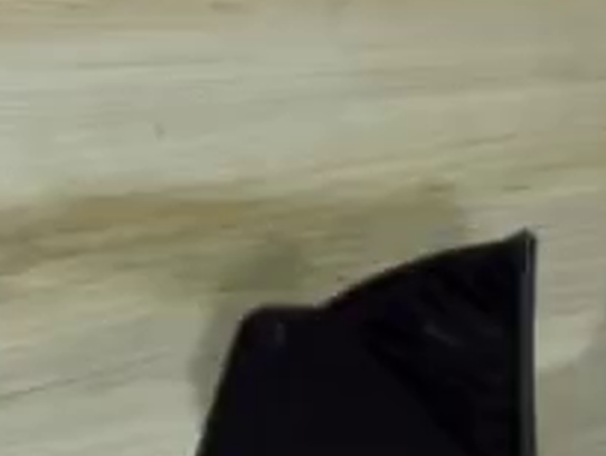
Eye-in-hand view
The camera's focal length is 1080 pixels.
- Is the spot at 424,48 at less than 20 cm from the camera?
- no
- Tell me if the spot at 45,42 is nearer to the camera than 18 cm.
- no
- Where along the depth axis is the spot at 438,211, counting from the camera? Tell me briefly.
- The z-distance from the camera to the spot at 438,211 is 41.0 cm.
